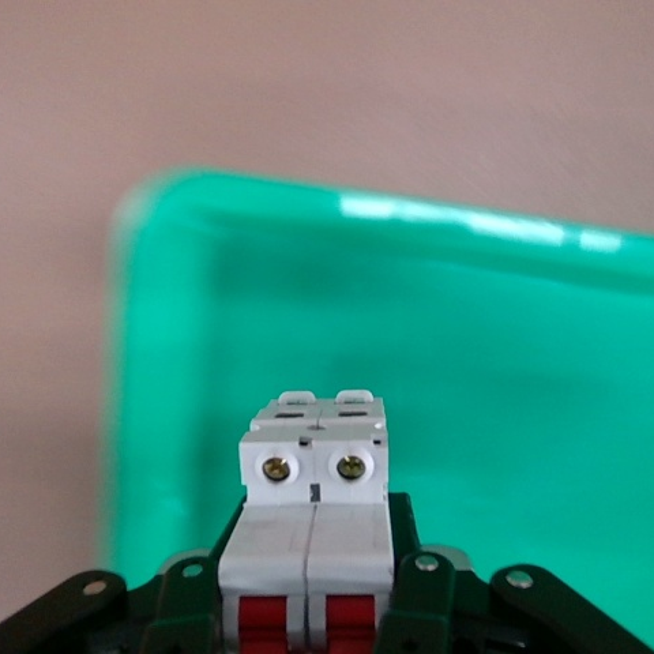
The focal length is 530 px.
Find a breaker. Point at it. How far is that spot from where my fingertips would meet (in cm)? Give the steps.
Where the fingertips would meet: at (324, 521), depth ≈ 16.4 cm
Breaker: at (308, 557), depth ≈ 10.6 cm
Forward = object depth - fingertip depth = 10.6 - 16.4 = -5.8 cm
Right of the fingertips ≈ 0.1 cm
Down from the fingertips ≈ -1.4 cm
Total distance = sqrt(forward^2 + right^2 + down^2) = sqrt((-5.8)^2 + 0.1^2 + (-1.4)^2) = 6.0 cm
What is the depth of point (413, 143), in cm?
21.8
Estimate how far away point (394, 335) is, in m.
0.236
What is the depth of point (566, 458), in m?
0.240
